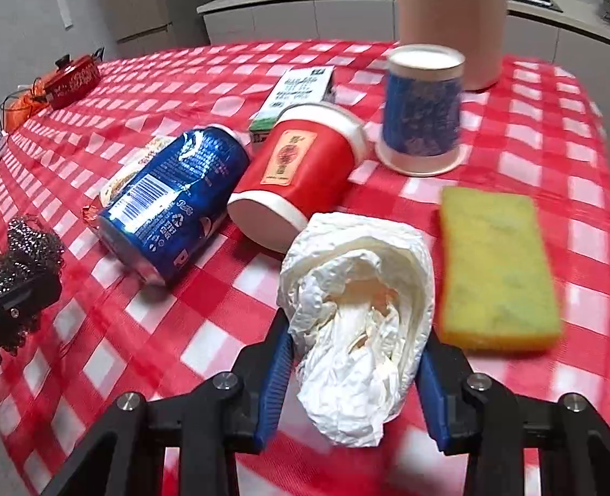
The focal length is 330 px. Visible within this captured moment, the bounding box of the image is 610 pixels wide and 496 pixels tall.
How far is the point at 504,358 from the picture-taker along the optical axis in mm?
141

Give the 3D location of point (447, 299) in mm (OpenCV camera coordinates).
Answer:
(69, 26, 150)

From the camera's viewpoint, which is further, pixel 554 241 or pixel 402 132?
pixel 402 132

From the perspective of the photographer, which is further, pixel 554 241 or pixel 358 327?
pixel 554 241

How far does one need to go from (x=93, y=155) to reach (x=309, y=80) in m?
0.31

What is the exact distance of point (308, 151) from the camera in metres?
0.19

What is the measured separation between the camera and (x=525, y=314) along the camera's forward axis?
0.435 ft

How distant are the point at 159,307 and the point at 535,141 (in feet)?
1.10

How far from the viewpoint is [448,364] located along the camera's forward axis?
82 mm

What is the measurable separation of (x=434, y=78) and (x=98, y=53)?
0.95 meters

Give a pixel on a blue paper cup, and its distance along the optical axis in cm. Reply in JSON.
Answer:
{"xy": [421, 112], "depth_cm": 20.0}

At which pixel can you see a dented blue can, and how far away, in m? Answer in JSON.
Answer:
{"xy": [172, 205], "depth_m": 0.189}

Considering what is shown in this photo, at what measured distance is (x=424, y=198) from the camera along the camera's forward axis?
22.0cm

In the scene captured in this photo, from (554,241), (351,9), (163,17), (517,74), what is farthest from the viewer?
(163,17)

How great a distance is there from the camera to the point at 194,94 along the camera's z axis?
0.42 meters

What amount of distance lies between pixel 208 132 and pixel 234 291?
111 millimetres

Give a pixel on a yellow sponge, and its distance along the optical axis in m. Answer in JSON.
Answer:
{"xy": [498, 265], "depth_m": 0.152}

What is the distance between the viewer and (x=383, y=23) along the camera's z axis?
1303mm

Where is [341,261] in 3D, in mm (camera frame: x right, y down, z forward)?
(11, 4, 102)

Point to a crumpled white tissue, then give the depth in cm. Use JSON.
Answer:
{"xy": [357, 319], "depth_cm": 10.0}

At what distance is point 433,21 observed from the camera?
26.2 cm

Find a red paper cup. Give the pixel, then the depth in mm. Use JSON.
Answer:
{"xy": [297, 173], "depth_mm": 181}
